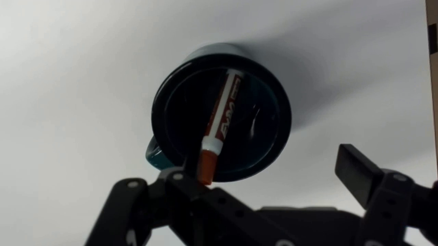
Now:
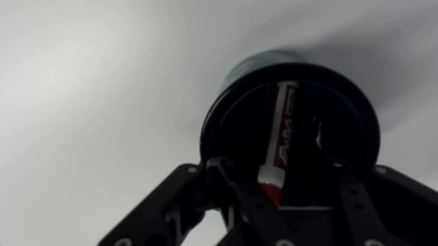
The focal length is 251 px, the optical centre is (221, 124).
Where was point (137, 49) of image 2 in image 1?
[98, 23]
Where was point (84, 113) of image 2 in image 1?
[38, 75]
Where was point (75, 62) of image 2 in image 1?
[34, 25]
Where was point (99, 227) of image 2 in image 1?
[42, 186]
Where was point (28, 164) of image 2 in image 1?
out of view
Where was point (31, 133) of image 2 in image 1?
out of view
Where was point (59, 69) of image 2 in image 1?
[16, 29]
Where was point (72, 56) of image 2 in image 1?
[31, 19]
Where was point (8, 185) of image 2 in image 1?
out of view
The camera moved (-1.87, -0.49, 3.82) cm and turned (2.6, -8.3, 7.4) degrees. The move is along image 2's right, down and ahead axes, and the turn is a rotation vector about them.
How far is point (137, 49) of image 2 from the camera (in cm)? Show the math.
Same point in image 1: (98, 23)
Lens distortion: small
Without the rotation = (98, 23) rotated by (-2.6, 8.3, -7.4) degrees = (132, 55)
Shift in y = 55 - 49 = 6 px, too small to triangulate
Estimated depth ≈ 21.8 cm
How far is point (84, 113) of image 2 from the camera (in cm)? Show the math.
Same point in image 1: (38, 75)
Lens distortion: small
Without the rotation = (38, 75) rotated by (-2.6, 8.3, -7.4) degrees = (86, 110)
Shift in y = 110 - 113 = -3 px, too small to triangulate
Estimated depth ≈ 24.5 cm
